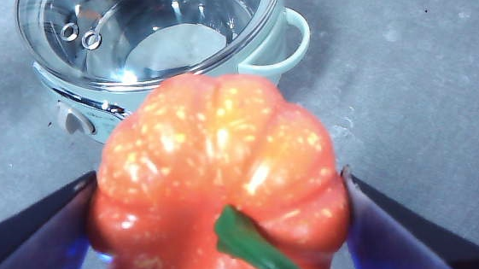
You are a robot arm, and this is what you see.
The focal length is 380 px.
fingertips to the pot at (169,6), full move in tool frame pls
Left 6 centimetres, up 2 centimetres, forward 38 centimetres.
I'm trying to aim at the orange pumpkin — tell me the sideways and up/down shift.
Right 0 centimetres, up 2 centimetres.
